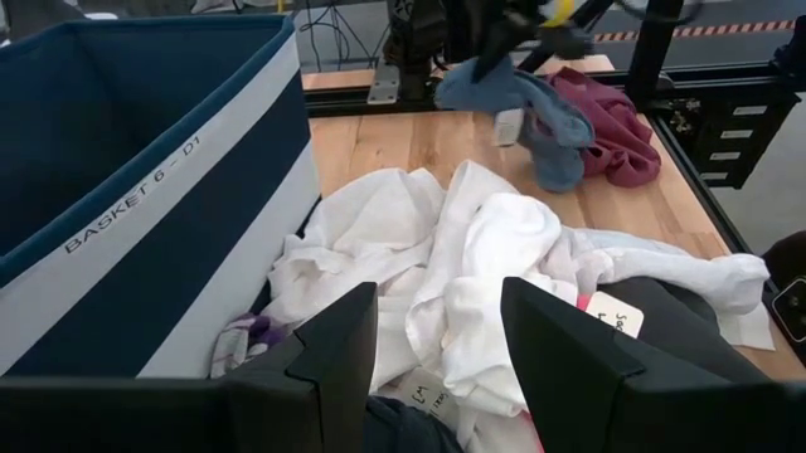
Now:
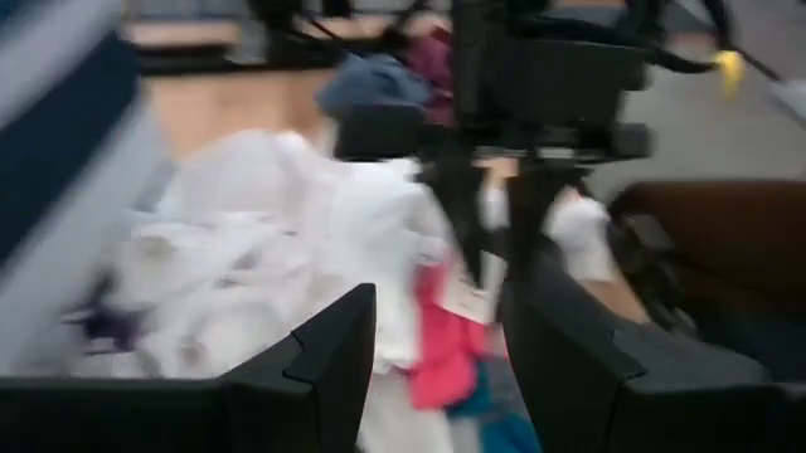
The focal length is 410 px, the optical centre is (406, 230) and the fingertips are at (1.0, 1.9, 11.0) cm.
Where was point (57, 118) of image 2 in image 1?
[255, 159]
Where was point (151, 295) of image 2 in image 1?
[301, 310]
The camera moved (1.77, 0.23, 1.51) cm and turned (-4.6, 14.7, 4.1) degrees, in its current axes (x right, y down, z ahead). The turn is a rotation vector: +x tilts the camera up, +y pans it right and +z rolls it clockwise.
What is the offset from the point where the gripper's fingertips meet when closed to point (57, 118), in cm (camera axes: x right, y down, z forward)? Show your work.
Same point in image 1: (255, 159)
Lens distortion: too large to triangulate
Depth by eye ~ 23.5 cm
Right of the camera ~ -20.3 cm
Down from the camera ~ -6.5 cm
Offset = (right, down, depth) - fingertips = (-20.3, -6.5, 23.5) - (1.0, 1.9, 11.0) = (-21.3, -8.4, 12.5) cm
Between the fingers? no
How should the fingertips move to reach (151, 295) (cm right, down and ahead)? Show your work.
Same point in image 1: (301, 310)
Lens distortion: small
With the camera's turn undone = (301, 310) rotated by (4.6, -14.7, -4.1) degrees = (186, 295)
Disparity in x = 186 - 151 = 35 px
Pixels from centre = 186 - 406 = -220 px
Depth = (focal length * move right - pixels from centre * move ahead) / disparity = (410 * 1.77 - (-220) * 1.51) / 35 = (725.7 - (-332.2)) / 35 = 1057.9 / 35 = 30.2 cm
Right of the camera ~ -18.9 cm
Down from the camera ~ 4.8 cm
Offset = (right, down, depth) - fingertips = (-18.9, 4.8, 30.2) - (1.0, 1.9, 11.0) = (-19.9, 2.9, 19.2) cm
Between the fingers? no
